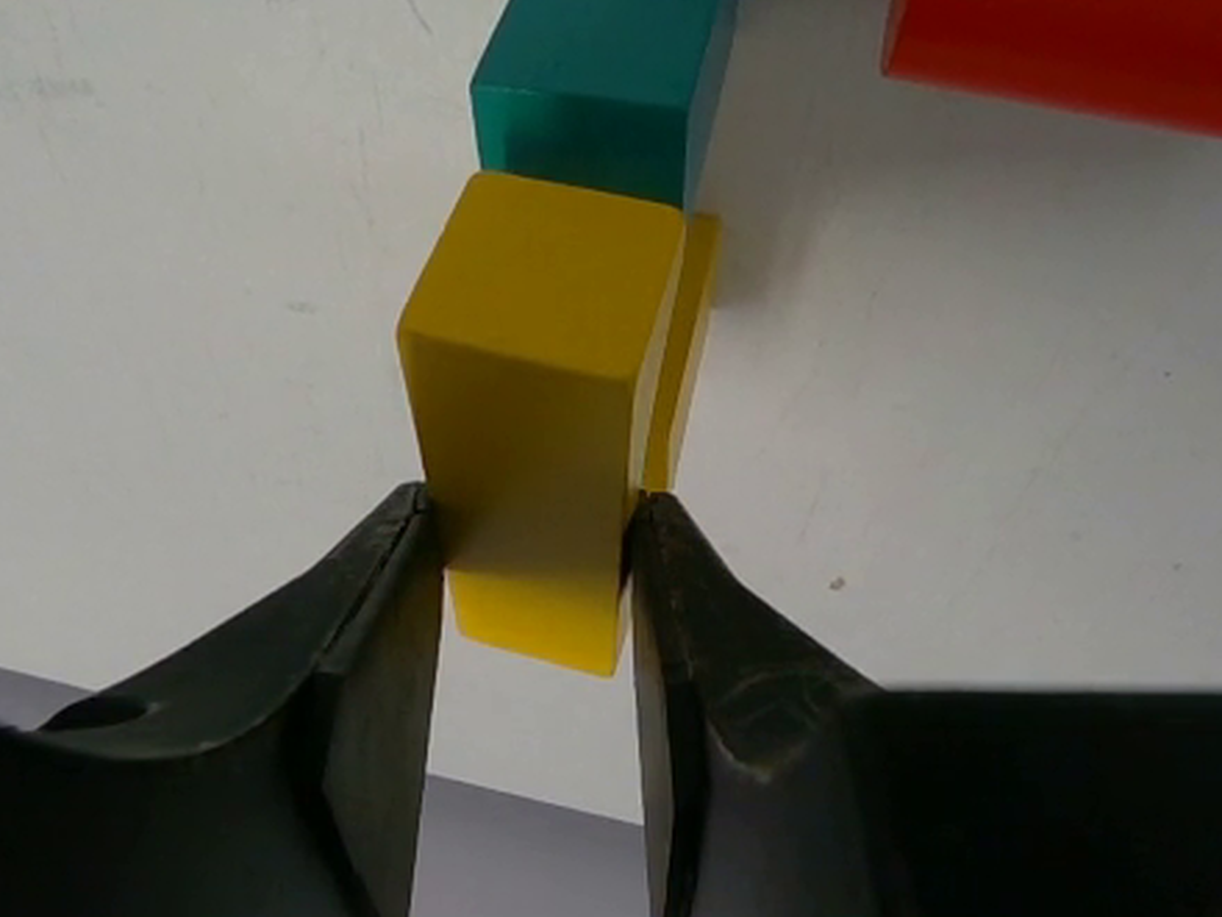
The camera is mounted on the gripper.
How wide is the yellow block at (540, 304) from the gripper's point of view? Report lengths in inches. Number only. 1.0
Report the depth value at the red cylinder. Report lengths in inches. Number only. 5.1
Find the depth of the yellow block at (540, 304). Report lengths in inches. Number only. 4.3
